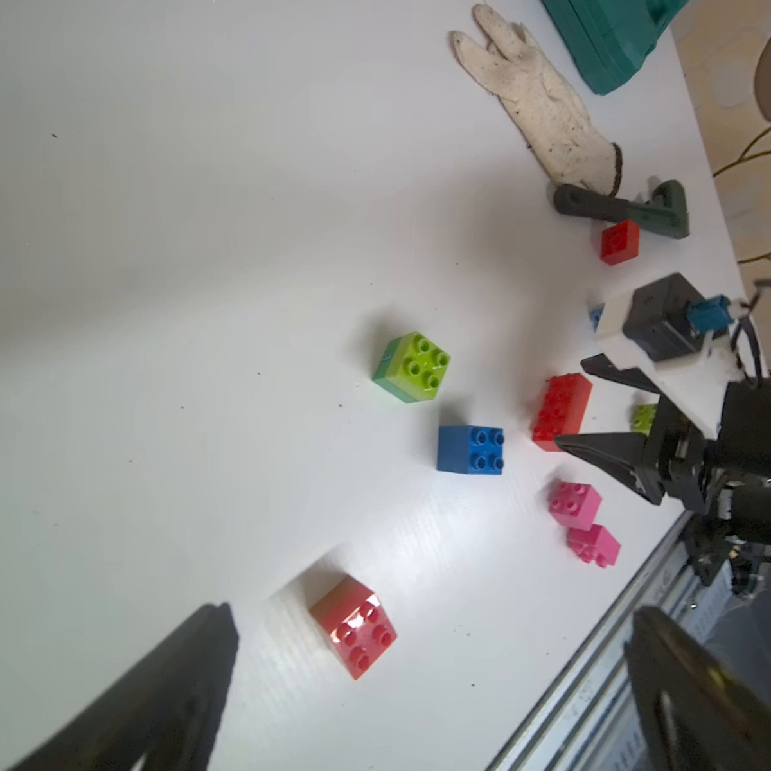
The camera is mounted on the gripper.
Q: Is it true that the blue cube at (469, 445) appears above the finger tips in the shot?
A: Yes.
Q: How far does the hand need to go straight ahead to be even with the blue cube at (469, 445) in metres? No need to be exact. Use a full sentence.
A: The axial distance from the jaws to the blue cube at (469, 445) is 0.18 m.
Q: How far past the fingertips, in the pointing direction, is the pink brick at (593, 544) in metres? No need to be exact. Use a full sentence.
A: The forward offset of the pink brick at (593, 544) from the gripper's fingertips along the gripper's pointing direction is 0.21 m.
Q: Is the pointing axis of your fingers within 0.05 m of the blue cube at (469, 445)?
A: No.
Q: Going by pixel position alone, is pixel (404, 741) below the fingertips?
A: Yes.
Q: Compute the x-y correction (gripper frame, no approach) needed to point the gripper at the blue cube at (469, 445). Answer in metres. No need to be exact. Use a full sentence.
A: Aligning the claw with the blue cube at (469, 445) in the tool frame takes 0.03 m right and 0.08 m down.
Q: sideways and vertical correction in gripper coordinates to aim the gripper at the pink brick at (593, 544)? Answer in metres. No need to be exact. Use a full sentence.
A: The alignment correction needed for the pink brick at (593, 544) in the end effector's frame is 0.14 m right and 0.19 m down.
